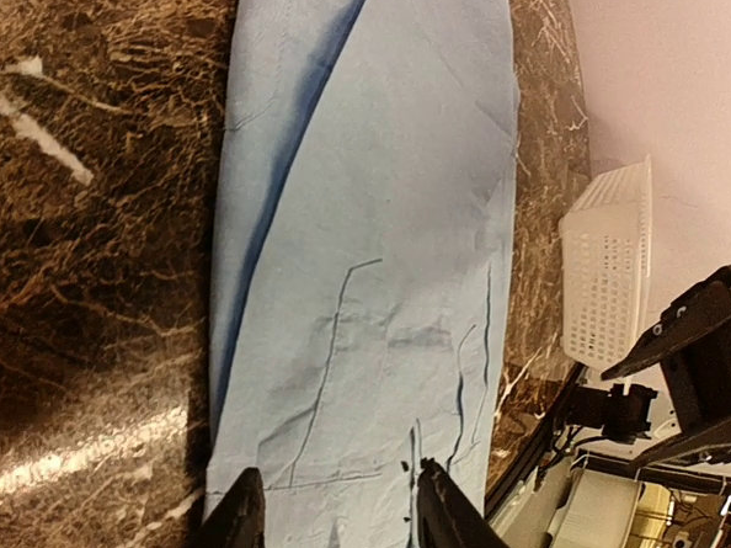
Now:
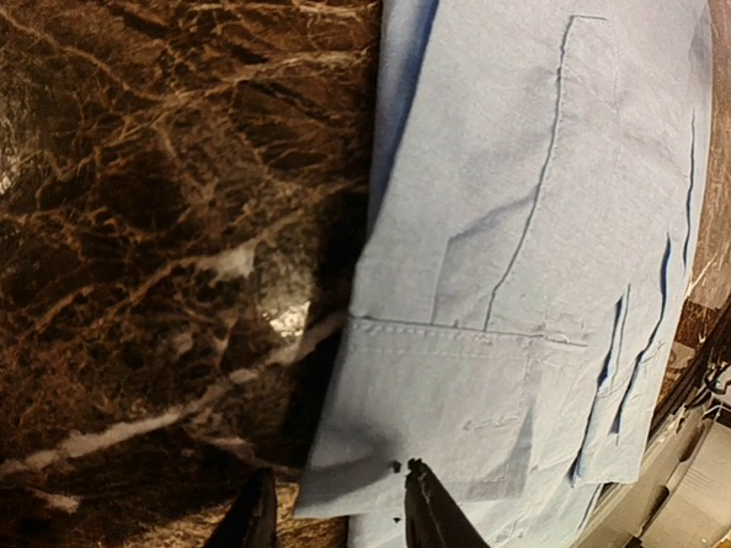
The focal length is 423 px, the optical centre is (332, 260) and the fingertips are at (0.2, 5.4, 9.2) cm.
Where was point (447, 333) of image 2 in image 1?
[265, 493]
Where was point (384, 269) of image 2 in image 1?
[222, 467]
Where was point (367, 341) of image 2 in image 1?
[217, 504]
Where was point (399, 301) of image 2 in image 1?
[233, 480]
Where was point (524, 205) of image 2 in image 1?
[308, 414]
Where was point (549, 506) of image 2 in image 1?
out of view
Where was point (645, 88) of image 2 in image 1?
[419, 291]
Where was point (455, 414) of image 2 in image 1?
[280, 534]
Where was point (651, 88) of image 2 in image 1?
[426, 287]
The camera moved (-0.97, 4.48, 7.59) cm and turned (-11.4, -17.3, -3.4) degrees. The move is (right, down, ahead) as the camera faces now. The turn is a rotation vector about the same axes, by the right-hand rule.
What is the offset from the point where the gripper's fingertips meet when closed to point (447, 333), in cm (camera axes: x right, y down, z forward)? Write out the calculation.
In image 1: (265, 493)
Lens distortion: too large to triangulate
Depth by eye: about 9.9 cm
Right of the camera = (x - centre x) * depth / focal length = (447 - 332) * 9.9 / 423 = 2.7 cm
Down from the camera = (y - centre y) * depth / focal length = (333 - 260) * 9.9 / 423 = 1.7 cm
Offset = (right, down, depth) - fingertips = (2.7, 1.7, 9.9) - (0.2, 5.4, 9.2) = (2.5, -3.7, 0.7) cm
Between the fingers? no
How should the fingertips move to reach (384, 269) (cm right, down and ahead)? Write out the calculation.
In image 1: (222, 467)
Lens distortion: too large to triangulate
Depth by eye: about 8.9 cm
Right of the camera = (x - centre x) * depth / focal length = (384 - 332) * 8.9 / 423 = 1.1 cm
Down from the camera = (y - centre y) * depth / focal length = (269 - 260) * 8.9 / 423 = 0.2 cm
Offset = (right, down, depth) - fingertips = (1.1, 0.2, 8.9) - (0.2, 5.4, 9.2) = (0.9, -5.2, -0.3) cm
Between the fingers? no
